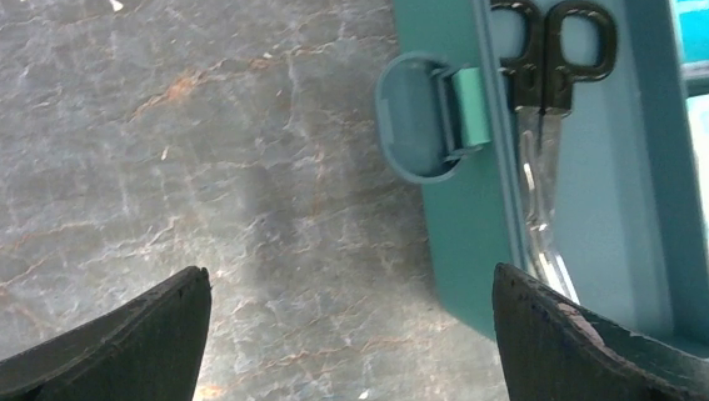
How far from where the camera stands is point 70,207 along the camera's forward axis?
0.945 ft

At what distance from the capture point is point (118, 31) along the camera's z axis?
29.5cm

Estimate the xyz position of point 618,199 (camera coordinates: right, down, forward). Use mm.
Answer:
(107, -1, 218)

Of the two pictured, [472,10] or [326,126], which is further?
[326,126]

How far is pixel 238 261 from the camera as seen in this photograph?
0.299m

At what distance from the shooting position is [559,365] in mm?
98

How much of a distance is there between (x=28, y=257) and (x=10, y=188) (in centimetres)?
3.8

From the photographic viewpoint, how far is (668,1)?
0.206 m

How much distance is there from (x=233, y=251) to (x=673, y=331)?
21.4 centimetres

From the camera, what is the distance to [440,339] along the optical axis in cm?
31.3

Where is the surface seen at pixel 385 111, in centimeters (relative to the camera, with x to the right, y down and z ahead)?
(1.2, -3.4, 20.5)

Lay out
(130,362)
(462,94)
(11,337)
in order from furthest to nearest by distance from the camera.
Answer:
1. (11,337)
2. (462,94)
3. (130,362)

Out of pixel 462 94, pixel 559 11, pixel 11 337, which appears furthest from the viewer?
pixel 11 337

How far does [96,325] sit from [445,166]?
0.140 metres

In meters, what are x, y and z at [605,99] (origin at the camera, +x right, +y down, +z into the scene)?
(0.102, -0.041, 0.220)

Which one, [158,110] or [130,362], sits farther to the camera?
[158,110]

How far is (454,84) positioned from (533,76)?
3.9 cm

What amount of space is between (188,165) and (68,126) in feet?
0.216

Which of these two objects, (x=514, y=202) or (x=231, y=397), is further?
(x=231, y=397)

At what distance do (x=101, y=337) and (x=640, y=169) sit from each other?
0.208 meters

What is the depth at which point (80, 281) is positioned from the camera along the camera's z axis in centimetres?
28.7

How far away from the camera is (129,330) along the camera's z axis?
0.316 feet

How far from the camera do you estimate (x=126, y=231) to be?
291mm
